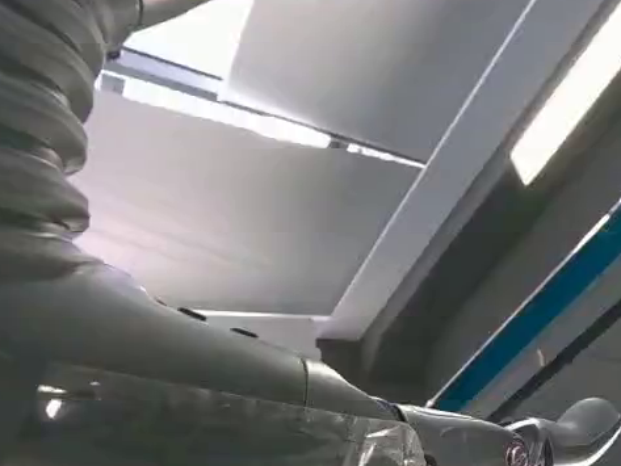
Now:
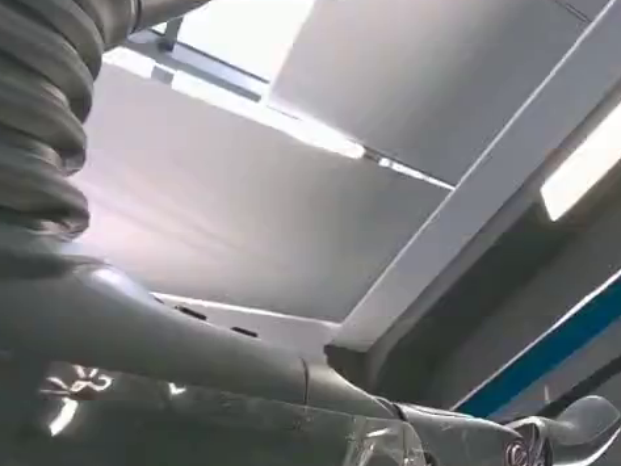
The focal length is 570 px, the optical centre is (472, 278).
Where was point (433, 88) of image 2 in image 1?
[391, 66]
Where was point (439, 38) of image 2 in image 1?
[390, 14]
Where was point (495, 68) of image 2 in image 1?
[451, 39]
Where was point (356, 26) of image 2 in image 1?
[305, 11]
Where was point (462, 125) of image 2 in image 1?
[425, 101]
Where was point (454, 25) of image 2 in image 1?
out of view
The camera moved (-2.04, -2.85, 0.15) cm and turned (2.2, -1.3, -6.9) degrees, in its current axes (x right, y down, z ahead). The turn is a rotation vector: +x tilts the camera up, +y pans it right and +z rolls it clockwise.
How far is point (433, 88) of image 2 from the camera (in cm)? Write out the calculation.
Match in image 1: (391, 66)
Lens distortion: small
With the camera's turn undone = (391, 66) rotated by (-2.2, 1.3, 6.9) degrees = (429, 84)
Parallax in x = 429 − 433 = -4 px, too small to triangulate
Depth ≈ 351.6 cm
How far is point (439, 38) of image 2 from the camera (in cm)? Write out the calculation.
Match in image 1: (390, 14)
Lens distortion: small
With the camera's turn undone = (390, 14) rotated by (-2.2, 1.3, 6.9) degrees = (435, 34)
Parallax in x = 435 − 439 = -4 px, too small to triangulate
Depth ≈ 327.4 cm
